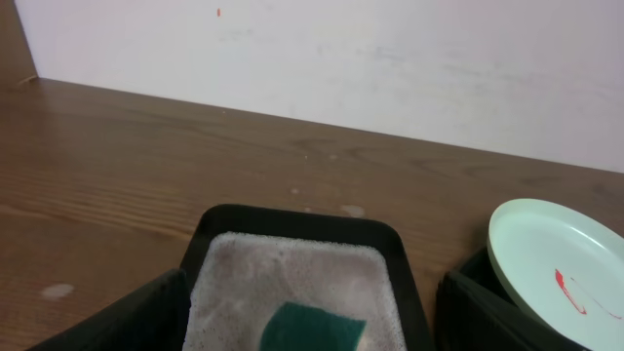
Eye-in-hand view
1. Tell me the gap between the fingertips and the green sponge located at <311, 328>. (Unit: inches)
Approx. 5.8 in.
